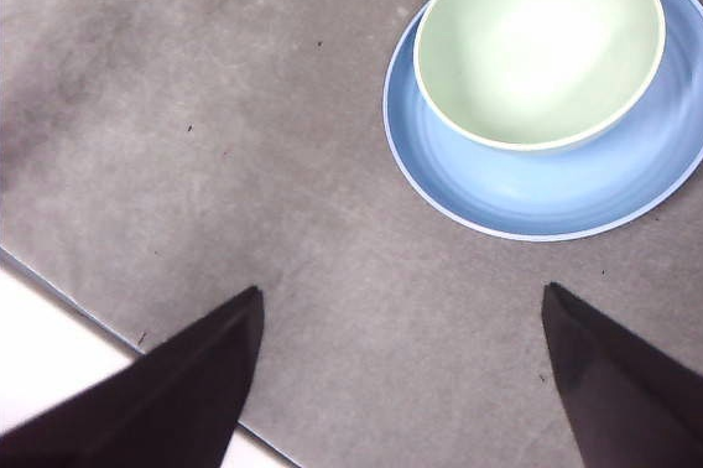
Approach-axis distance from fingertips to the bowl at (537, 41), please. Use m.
0.281 m.
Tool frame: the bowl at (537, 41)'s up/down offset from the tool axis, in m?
0.016 m up.
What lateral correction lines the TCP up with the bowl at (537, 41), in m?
0.092 m right.
